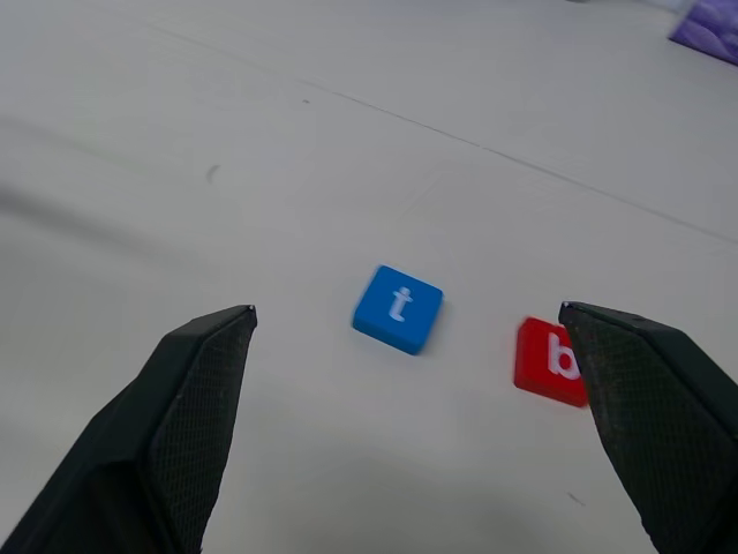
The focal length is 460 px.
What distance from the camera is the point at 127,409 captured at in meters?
0.063

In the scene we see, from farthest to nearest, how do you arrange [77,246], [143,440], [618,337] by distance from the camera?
[77,246] → [618,337] → [143,440]

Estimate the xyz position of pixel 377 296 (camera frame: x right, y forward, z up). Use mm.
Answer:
(6, 208, -8)

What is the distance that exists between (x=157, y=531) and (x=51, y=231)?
19.0cm

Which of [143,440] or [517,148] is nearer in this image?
[143,440]

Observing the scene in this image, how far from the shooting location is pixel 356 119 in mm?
305

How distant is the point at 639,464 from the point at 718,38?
0.638 meters

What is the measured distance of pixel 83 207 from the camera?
0.215m

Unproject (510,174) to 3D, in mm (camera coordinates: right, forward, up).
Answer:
(96, 301, 68)

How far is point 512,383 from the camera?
0.665 ft

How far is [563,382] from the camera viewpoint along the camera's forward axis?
197mm

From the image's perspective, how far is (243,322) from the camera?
9.8 centimetres

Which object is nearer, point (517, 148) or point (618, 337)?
point (618, 337)

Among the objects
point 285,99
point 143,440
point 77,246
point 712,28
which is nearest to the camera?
point 143,440

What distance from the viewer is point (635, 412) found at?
77 mm

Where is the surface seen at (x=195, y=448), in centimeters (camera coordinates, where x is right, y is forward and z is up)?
(-2.6, 7.0, -2.6)

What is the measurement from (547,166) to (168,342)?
0.986 feet

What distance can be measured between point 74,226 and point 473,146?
0.796 feet

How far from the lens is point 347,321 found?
20.7 centimetres

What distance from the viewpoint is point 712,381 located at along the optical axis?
0.066 m

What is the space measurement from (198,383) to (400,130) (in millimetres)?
266

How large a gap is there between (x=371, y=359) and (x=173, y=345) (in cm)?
12.9

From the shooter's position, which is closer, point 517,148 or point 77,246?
point 77,246
